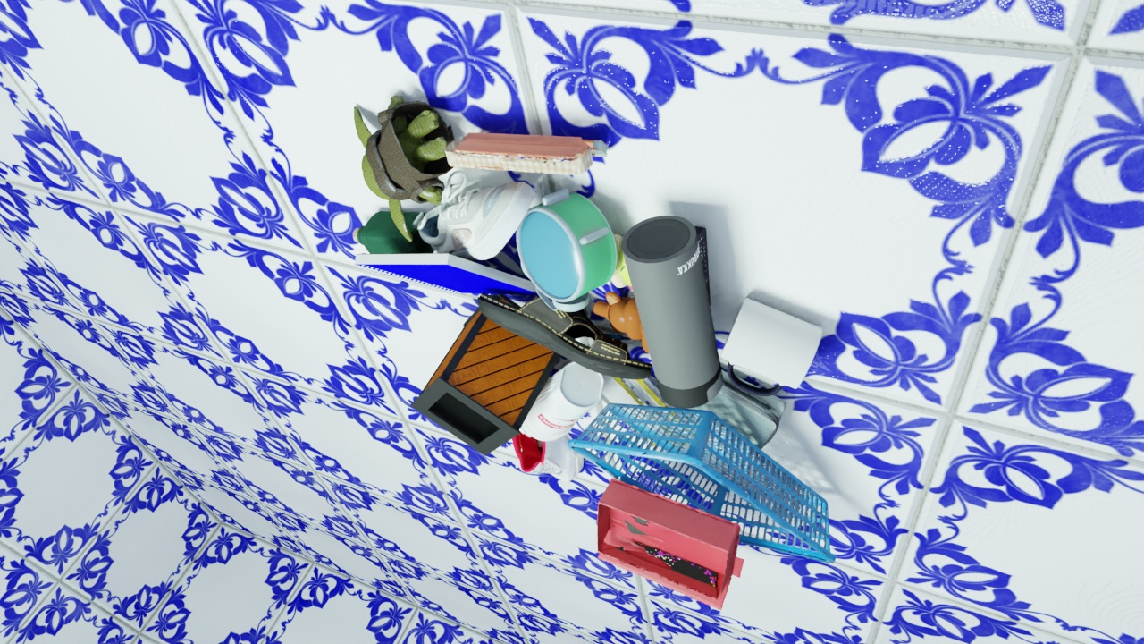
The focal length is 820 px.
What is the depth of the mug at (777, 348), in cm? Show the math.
Edge pixels: (731, 328), (811, 363)
Real size across the line of sight ≈ 10.6 cm
Size in the image = √((811 - 731)² + (363 - 328)²) = 87 px
Distance from the camera = focal length × real size / size in the image = 820 × 10.6 / 87 = 99.9 cm
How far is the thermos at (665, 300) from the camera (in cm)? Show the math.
Edge pixels: (661, 215), (685, 408)
Real size across the line of sight ≈ 22.9 cm
Size in the image = √((685 - 661)² + (408 - 215)²) = 194 px
Distance from the camera = focal length × real size / size in the image = 820 × 22.9 / 194 = 96.8 cm
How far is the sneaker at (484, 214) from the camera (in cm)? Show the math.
Edge pixels: (505, 172), (452, 253)
Real size across the line of sight ≈ 12.2 cm
Size in the image = √((505 - 452)² + (253 - 172)²) = 97 px
Distance from the camera = focal length × real size / size in the image = 820 × 12.2 / 97 = 103.1 cm
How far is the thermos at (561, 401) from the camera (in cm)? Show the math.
Edge pixels: (528, 437), (594, 371)
Real size across the line of sight ≈ 14.5 cm
Size in the image = √((594 - 528)² + (437 - 371)²) = 93 px
Distance from the camera = focal length × real size / size in the image = 820 × 14.5 / 93 = 127.8 cm
